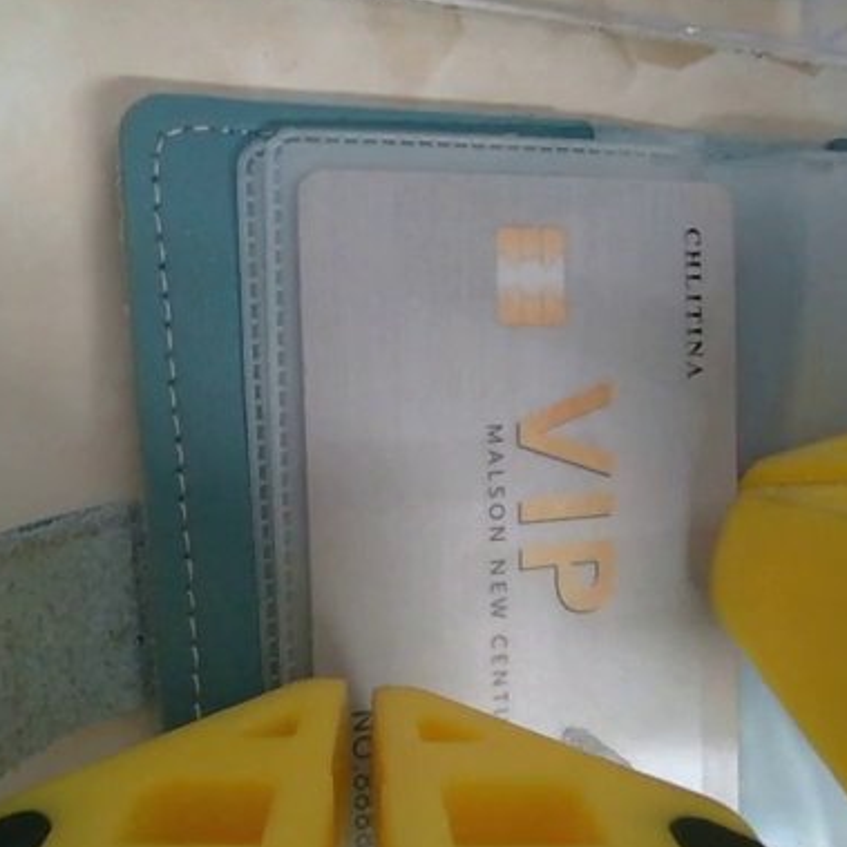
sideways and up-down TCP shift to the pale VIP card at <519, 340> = 0.018 m to the right, 0.035 m up
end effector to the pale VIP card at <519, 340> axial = 0.024 m
